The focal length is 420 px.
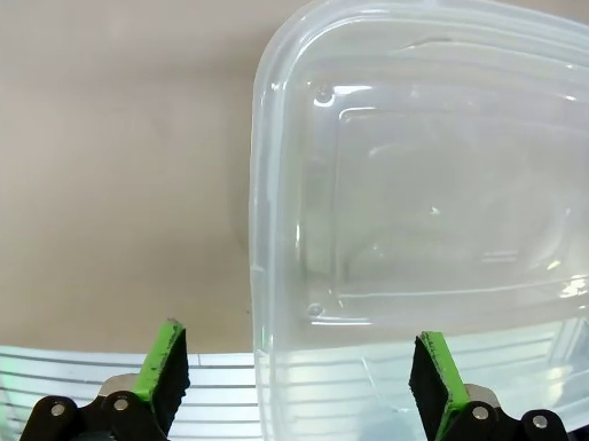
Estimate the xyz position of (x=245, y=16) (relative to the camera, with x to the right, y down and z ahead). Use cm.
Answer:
(-2.4, -10.3, 19.1)

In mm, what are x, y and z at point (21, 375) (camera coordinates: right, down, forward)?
(-342, 193, 416)

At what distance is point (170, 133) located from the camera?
208 mm

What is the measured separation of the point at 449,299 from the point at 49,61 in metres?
0.282

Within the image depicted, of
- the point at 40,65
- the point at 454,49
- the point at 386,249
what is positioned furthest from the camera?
the point at 386,249

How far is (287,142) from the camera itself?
21.6 centimetres

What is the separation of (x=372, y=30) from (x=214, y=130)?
0.098 m

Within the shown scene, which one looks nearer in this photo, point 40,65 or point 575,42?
point 40,65

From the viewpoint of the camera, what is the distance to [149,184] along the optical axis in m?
0.216

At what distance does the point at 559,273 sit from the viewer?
0.888ft

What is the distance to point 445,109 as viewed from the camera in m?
0.219

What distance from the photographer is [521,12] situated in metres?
0.200

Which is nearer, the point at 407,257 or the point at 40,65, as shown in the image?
the point at 40,65

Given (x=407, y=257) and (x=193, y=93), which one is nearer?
(x=193, y=93)

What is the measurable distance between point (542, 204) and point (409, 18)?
15.1 cm

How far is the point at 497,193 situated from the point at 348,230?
10.0cm

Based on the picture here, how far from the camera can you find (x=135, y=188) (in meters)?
0.215

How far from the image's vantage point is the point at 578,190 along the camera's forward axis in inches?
9.81

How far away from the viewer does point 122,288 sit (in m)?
0.235

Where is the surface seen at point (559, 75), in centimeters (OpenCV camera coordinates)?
(17.2, -9.5, 21.9)

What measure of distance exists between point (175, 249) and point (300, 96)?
0.110 metres

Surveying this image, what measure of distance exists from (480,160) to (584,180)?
0.322ft

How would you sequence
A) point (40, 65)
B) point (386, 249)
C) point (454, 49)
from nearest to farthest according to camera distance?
point (40, 65)
point (454, 49)
point (386, 249)
